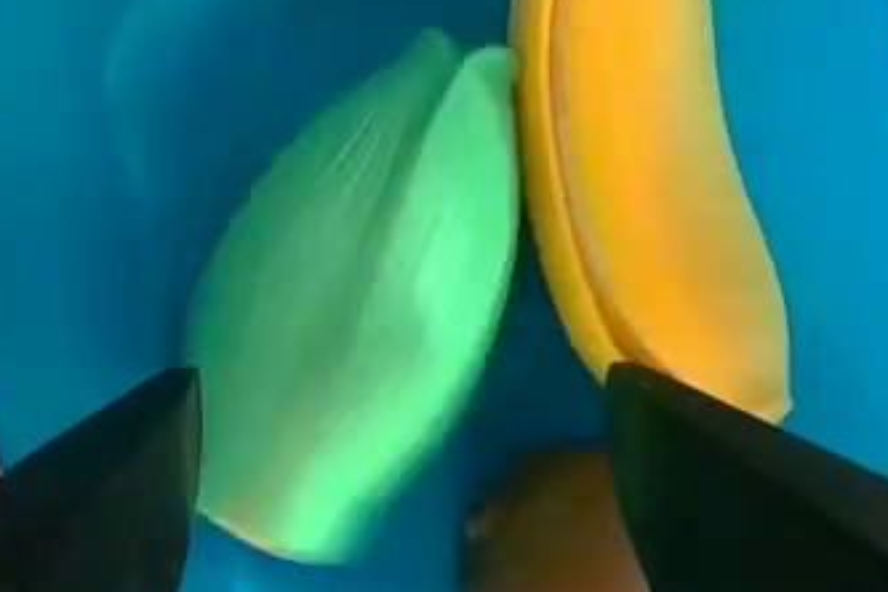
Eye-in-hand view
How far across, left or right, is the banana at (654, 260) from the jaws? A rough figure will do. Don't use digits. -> Forty millimetres to the right
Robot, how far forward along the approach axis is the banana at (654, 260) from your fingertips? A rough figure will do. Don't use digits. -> Thirty-two millimetres
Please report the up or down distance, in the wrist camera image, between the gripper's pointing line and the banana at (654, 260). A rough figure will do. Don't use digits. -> Seven millimetres up
